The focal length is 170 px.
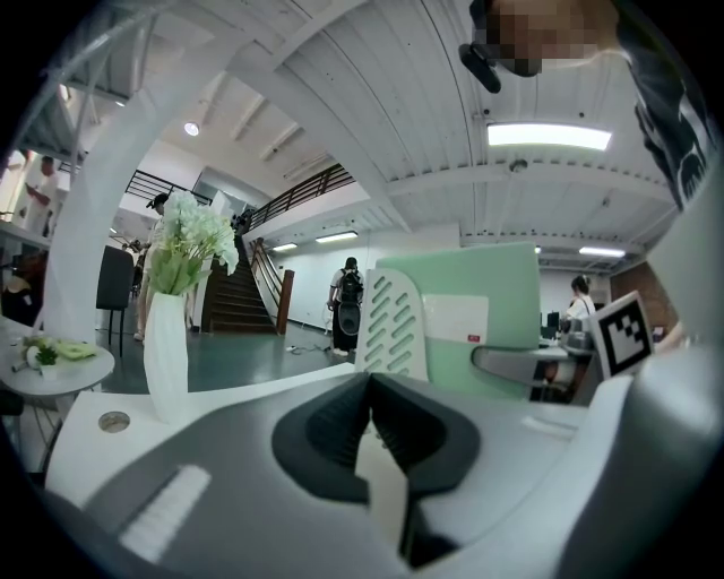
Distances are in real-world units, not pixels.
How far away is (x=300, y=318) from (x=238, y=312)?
1713mm

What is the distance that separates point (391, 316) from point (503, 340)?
14.9 cm

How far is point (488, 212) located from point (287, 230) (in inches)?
159.09

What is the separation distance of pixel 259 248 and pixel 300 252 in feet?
3.806

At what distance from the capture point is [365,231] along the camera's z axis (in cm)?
377.8

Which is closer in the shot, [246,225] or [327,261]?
[327,261]

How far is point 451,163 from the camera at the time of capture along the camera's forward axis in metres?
1.677

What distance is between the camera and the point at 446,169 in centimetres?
179.5

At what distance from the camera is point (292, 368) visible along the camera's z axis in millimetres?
1601

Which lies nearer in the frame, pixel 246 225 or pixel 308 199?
pixel 308 199

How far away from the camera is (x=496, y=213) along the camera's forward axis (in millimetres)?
2357

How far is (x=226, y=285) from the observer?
2.980 m

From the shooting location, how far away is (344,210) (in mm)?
2724

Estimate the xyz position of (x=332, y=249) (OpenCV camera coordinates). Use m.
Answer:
(-0.860, -0.998, 4.184)

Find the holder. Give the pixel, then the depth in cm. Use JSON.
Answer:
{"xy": [390, 327], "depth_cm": 24.7}

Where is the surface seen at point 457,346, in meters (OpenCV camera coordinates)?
(0.109, 0.069, 0.185)

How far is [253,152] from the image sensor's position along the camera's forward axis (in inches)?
181.01
